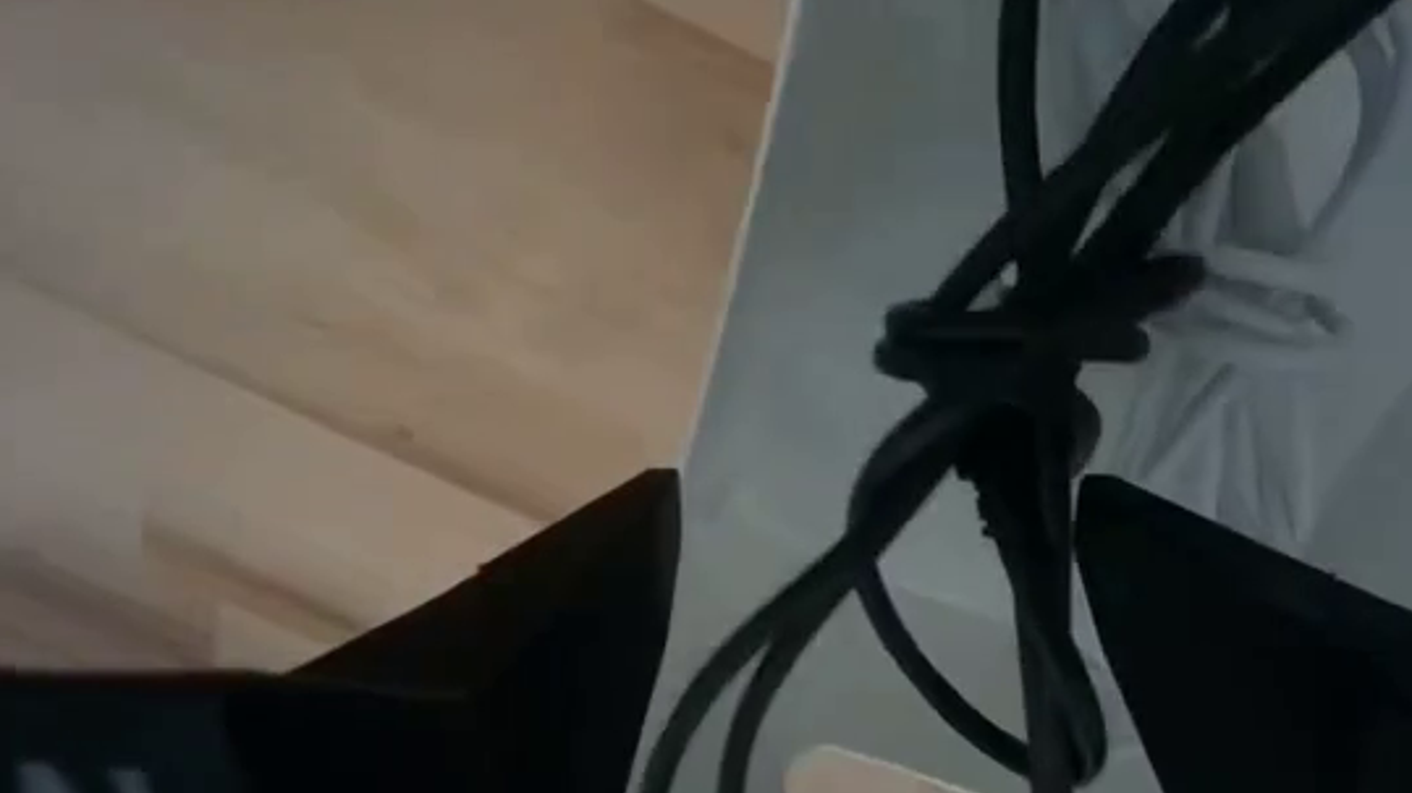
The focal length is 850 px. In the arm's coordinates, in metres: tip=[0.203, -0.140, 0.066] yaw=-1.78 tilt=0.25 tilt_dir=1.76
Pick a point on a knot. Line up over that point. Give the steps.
Knot: at (1002, 359)
Where the gripper would land: (953, 308)
Gap right in the picture: about 0.011 m
Gap up in the picture: about 0.016 m, after correcting for the viewing angle (in raw pixels, the point is below the landing spot)
Picture right, in the arm's axes = (cos(yaw), sin(yaw)) = (cos(-1.78), sin(-1.78)) = (-0.208, -0.978)
Picture up, in the arm's axes = (-sin(yaw), cos(yaw)) = (0.978, -0.208)
Move = gap right * picture right + gap up * picture up = 0.011 * (-0.208, -0.978) + 0.016 * (0.978, -0.208) = (0.013, -0.014) m
New position = tip + move = (0.203, -0.140) + (0.013, -0.014) = (0.216, -0.154) m
Length of the move = sqrt(0.013^2 + (-0.014)^2) = 0.019 m
Already lined up (within 0.02 m)? 0.019 < 0.02, so yes
